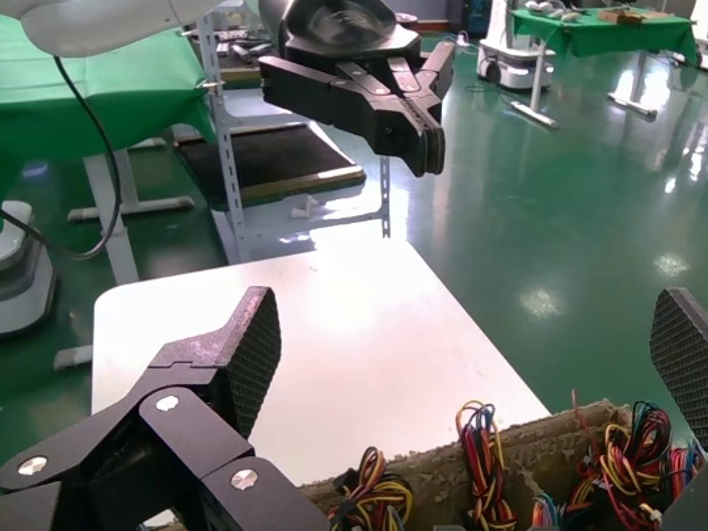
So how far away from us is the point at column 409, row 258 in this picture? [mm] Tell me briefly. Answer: Close to 1094 mm.
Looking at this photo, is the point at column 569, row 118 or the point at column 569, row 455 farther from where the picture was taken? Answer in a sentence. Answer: My answer is the point at column 569, row 118.
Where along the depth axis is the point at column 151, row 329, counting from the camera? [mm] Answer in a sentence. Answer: It's 962 mm away.
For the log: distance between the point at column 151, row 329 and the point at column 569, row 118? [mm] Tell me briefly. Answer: Best guess: 3246 mm.
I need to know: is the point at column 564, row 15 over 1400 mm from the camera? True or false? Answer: true
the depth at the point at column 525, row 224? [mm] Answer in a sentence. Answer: The camera is 2398 mm from the point at column 525, row 224.
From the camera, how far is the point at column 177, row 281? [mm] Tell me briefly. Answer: 1079 mm from the camera.
